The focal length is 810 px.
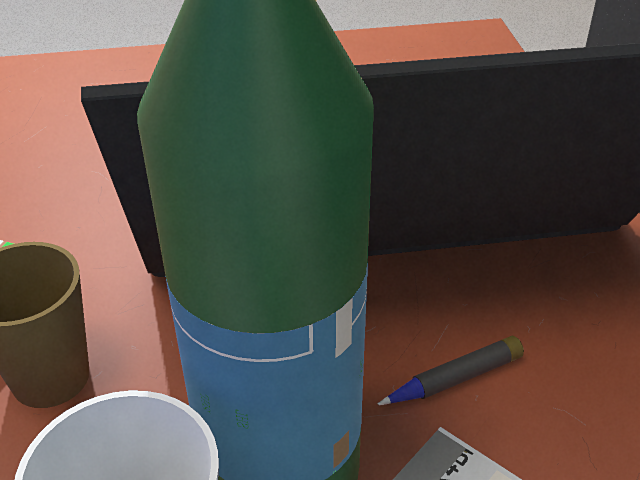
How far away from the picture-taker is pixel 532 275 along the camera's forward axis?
57.0 cm

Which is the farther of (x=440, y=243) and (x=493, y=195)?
(x=440, y=243)

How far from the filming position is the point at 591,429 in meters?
0.47

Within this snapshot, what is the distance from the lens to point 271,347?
12.88 inches

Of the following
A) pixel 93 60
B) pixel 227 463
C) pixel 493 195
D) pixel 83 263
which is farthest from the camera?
pixel 93 60

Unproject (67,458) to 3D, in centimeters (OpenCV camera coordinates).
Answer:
(-11.0, 9.5, 35.4)

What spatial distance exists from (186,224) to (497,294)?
1.032 feet

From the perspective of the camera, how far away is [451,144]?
1.478 feet

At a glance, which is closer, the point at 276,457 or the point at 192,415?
the point at 192,415

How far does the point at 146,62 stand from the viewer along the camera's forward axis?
80.6cm

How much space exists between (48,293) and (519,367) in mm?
294

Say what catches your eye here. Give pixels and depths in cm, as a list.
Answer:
- cup (46, 338): 44.3 cm

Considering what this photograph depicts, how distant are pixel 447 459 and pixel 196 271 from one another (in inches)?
7.76

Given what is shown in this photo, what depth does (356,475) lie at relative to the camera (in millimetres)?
441

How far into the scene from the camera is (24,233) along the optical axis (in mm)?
609

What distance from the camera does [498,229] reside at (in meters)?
0.57

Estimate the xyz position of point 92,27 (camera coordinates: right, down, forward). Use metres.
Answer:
(-0.756, -0.706, 2.698)

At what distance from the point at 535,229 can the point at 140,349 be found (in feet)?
0.94
